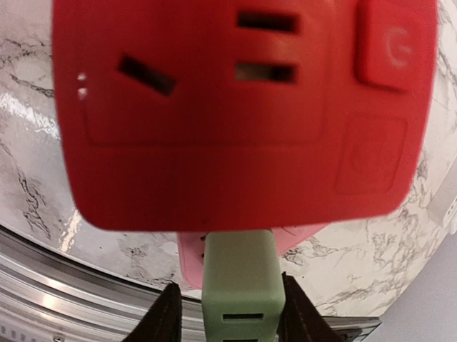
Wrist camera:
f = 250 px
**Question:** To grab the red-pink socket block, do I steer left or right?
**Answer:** left

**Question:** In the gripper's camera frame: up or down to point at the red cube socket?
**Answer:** up

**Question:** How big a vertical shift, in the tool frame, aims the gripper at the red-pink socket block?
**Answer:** 0.9 cm up

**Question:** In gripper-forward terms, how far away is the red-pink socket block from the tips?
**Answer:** 2.3 cm

